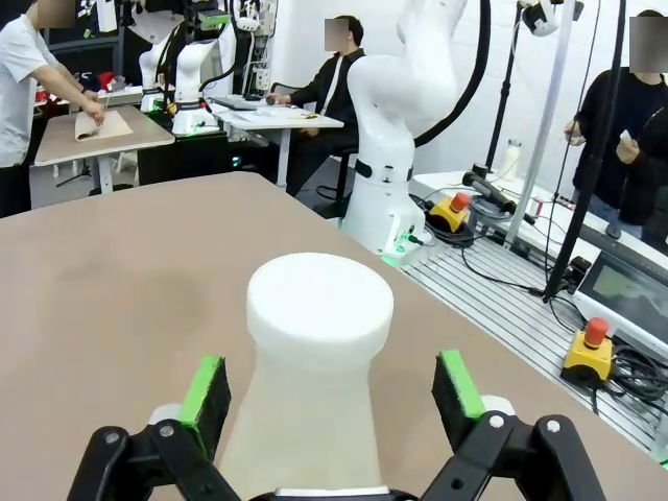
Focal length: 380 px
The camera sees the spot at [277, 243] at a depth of 50 cm.
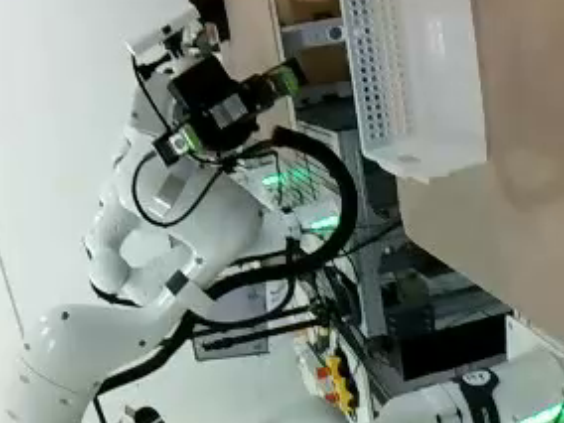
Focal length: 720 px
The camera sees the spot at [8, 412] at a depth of 79 cm.
